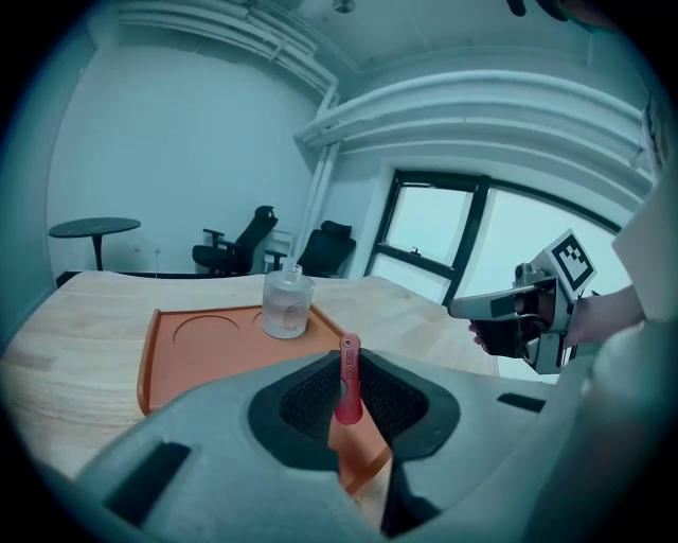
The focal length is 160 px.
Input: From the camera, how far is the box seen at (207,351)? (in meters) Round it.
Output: It's about 0.13 meters away.
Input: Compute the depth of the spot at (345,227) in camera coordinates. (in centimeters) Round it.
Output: Somewhere near 165 centimeters.
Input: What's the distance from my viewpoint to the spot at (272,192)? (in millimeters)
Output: Approximately 1764 millimeters.
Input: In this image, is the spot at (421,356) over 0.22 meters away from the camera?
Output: yes
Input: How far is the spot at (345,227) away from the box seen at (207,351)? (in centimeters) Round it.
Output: About 162 centimeters, straight-line.
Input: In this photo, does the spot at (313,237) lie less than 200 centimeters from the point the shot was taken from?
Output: yes
